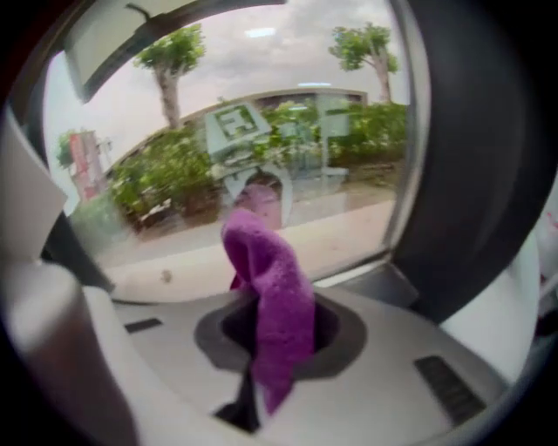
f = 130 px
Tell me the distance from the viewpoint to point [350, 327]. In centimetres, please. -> 4.8 centimeters.
